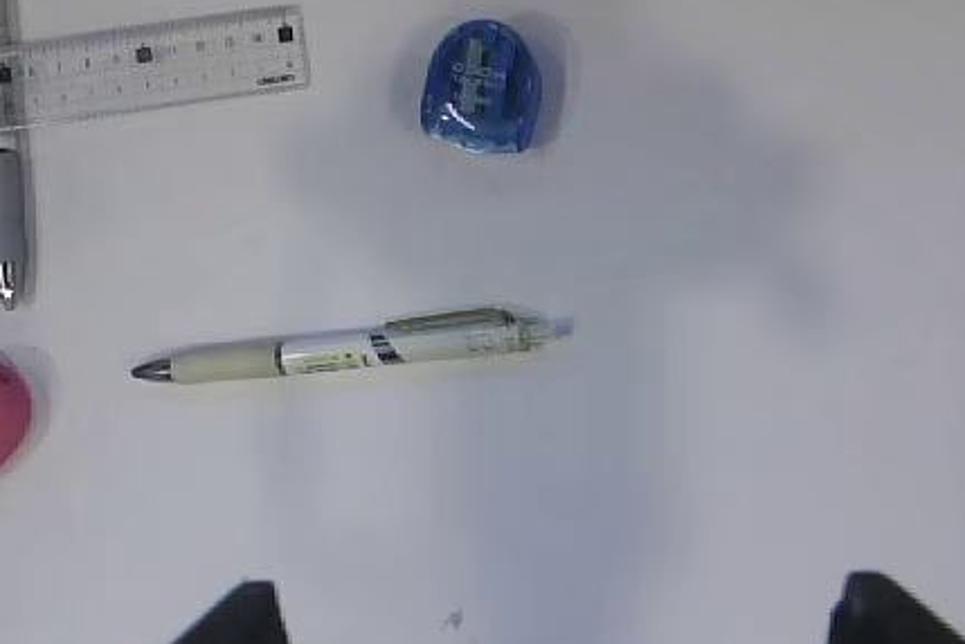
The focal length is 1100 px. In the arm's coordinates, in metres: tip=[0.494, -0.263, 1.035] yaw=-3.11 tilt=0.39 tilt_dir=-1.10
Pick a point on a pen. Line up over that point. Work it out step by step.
Pen: at (482, 329)
Spot straight below the gripper: (664, 398)
Error right in the picture ≈ -0.059 m
Error up in the picture ≈ 0.023 m
Picture right, in the arm's axes = (cos(yaw), sin(yaw)) = (cos(-3.11), sin(-3.11)) = (-1.000, -0.032)
Picture up, in the arm's axes = (-sin(yaw), cos(yaw)) = (0.032, -1.000)
Move = error right * picture right + error up * picture up = -0.059 * (-1.000, -0.032) + 0.023 * (0.032, -1.000) = (0.060, -0.021) m
Target = tip + move = (0.494, -0.263) + (0.060, -0.021) = (0.554, -0.284) m
Distance to move = sqrt(0.060^2 + (-0.021)^2) = 0.064 m
Already lined up (within 0.02 m)? 0.064 >= 0.02, so no
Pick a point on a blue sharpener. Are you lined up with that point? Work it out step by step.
Blue sharpener: at (482, 79)
Spot straight below the gripper: (664, 398)
Error right in the picture ≈ -0.058 m
Error up in the picture ≈ 0.103 m
Picture right, in the arm's axes = (cos(yaw), sin(yaw)) = (cos(-3.11), sin(-3.11)) = (-1.000, -0.032)
Picture up, in the arm's axes = (-sin(yaw), cos(yaw)) = (0.032, -1.000)
Move = error right * picture right + error up * picture up = -0.058 * (-1.000, -0.032) + 0.103 * (0.032, -1.000) = (0.061, -0.101) m
Target = tip + move = (0.494, -0.263) + (0.061, -0.101) = (0.555, -0.364) m
Distance to move = sqrt(0.061^2 + (-0.101)^2) = 0.118 m
Lined up (within 0.02 m)? 0.118 >= 0.02, so no
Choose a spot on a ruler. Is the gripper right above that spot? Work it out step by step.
Ruler: at (248, 52)
Spot straight below the gripper: (664, 398)
Error right in the picture ≈ -0.144 m
Error up in the picture ≈ 0.118 m
Picture right, in the arm's axes = (cos(yaw), sin(yaw)) = (cos(-3.11), sin(-3.11)) = (-1.000, -0.032)
Picture up, in the arm's axes = (-sin(yaw), cos(yaw)) = (0.032, -1.000)
Move = error right * picture right + error up * picture up = -0.144 * (-1.000, -0.032) + 0.118 * (0.032, -1.000) = (0.148, -0.113) m
Target = tip + move = (0.494, -0.263) + (0.148, -0.113) = (0.642, -0.376) m
Distance to move = sqrt(0.148^2 + (-0.113)^2) = 0.186 m
Lined up (within 0.02 m)? 0.186 >= 0.02, so no
